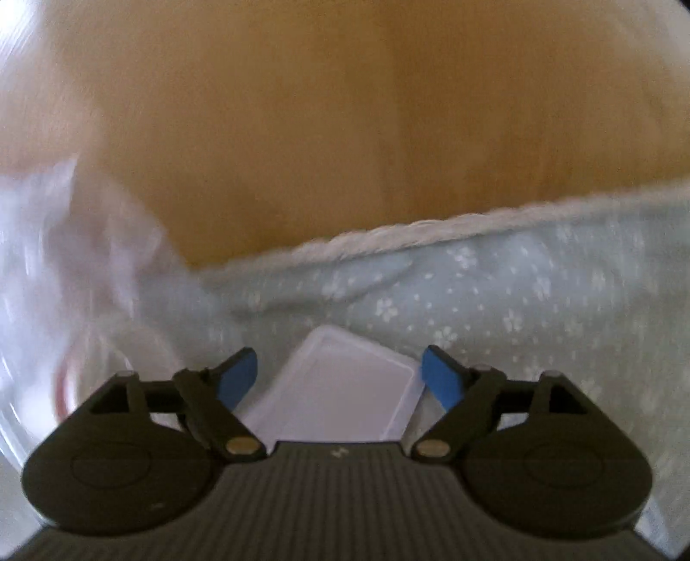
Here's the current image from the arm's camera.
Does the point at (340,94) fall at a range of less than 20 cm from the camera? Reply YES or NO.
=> YES
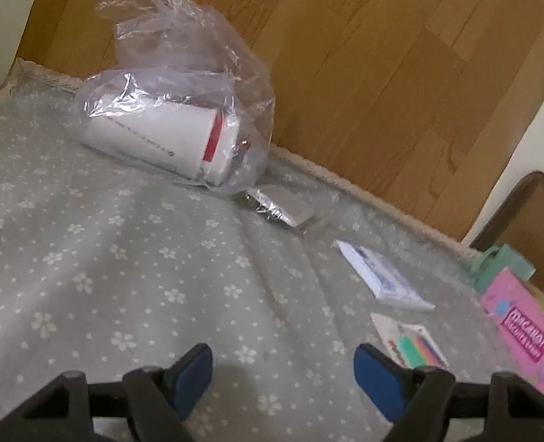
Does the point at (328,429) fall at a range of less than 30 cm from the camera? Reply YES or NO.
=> YES
